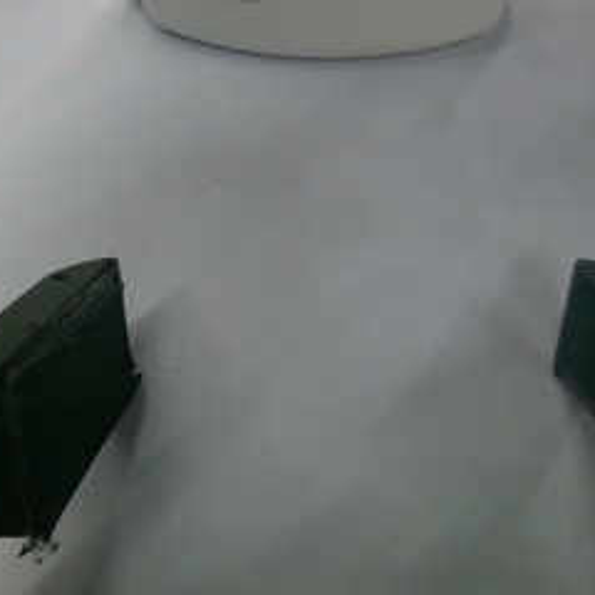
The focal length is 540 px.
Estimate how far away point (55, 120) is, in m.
0.13
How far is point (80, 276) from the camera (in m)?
0.08
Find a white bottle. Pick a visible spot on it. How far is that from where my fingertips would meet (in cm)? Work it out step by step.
Where the fingertips would meet: pixel (358, 307), depth ≈ 11.2 cm
White bottle: pixel (323, 26), depth ≈ 14.1 cm
Forward = object depth - fingertip depth = 14.1 - 11.2 = 2.9 cm
Right of the fingertips ≈ -0.6 cm
Down from the fingertips ≈ -7.3 cm
Distance = sqrt(forward^2 + right^2 + down^2) = sqrt(2.9^2 + (-0.6)^2 + (-7.3)^2) = 7.9 cm
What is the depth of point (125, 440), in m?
0.10
